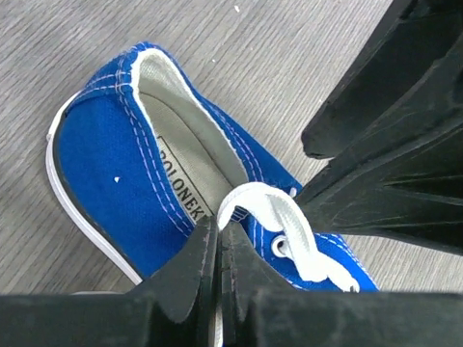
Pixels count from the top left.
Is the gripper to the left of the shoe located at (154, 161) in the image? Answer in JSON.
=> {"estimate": false}
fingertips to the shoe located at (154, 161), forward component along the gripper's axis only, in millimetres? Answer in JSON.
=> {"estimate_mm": 9}
